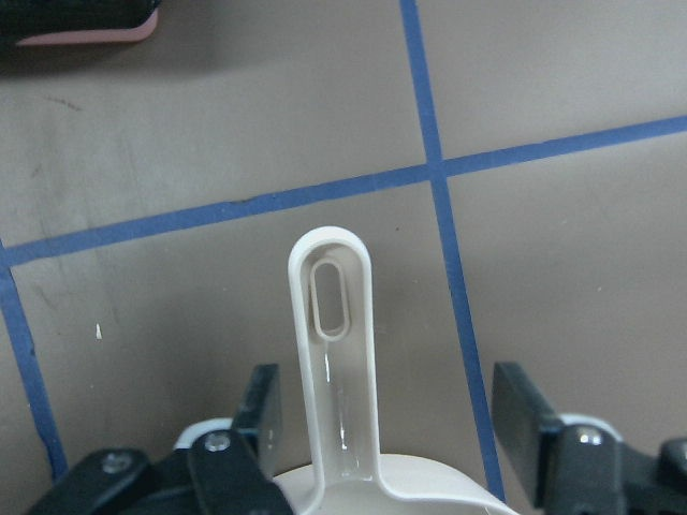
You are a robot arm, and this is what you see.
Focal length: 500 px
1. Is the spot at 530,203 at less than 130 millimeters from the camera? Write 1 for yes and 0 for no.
0
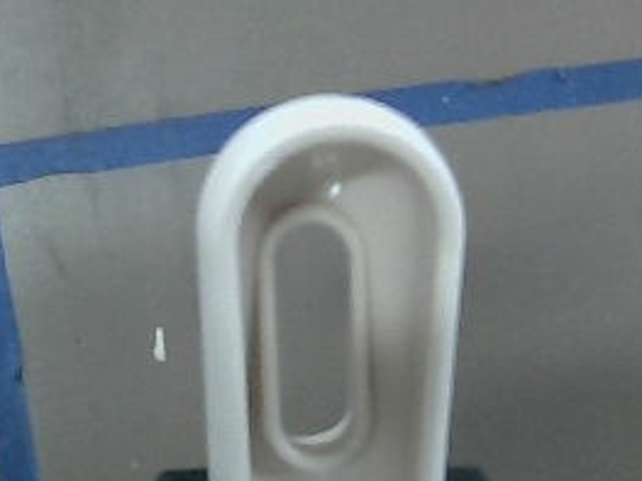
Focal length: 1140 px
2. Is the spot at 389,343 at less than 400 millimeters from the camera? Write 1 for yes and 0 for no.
1
